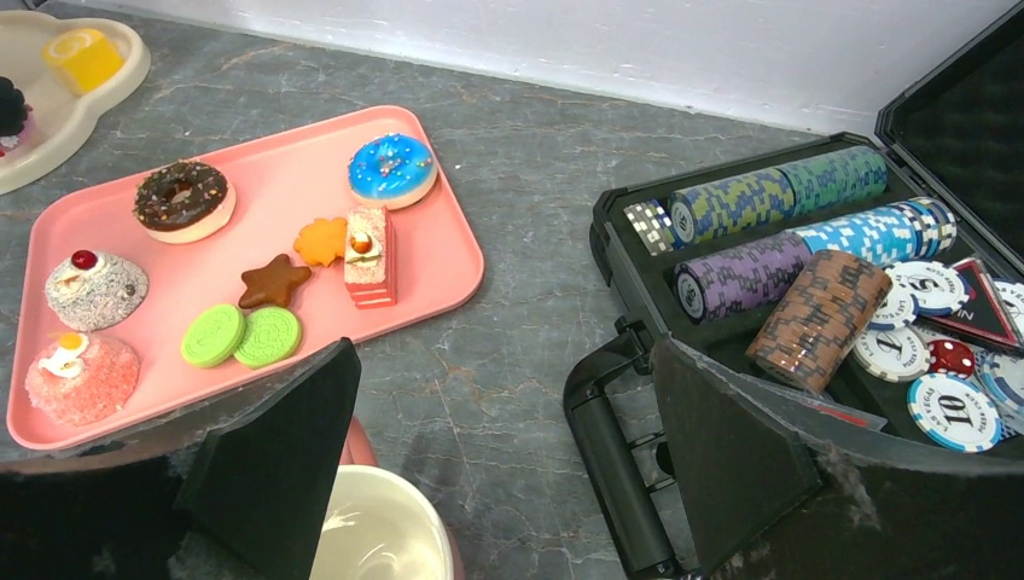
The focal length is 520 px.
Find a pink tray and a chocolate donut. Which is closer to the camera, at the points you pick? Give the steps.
Pink tray: at (286, 168), depth: about 43.3 cm
Chocolate donut: at (168, 208), depth: about 37.4 cm
Comparison: 37.4 < 43.3
Closer to the camera: chocolate donut
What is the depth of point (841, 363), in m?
0.257
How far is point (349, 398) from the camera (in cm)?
14.2
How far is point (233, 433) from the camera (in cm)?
8.3
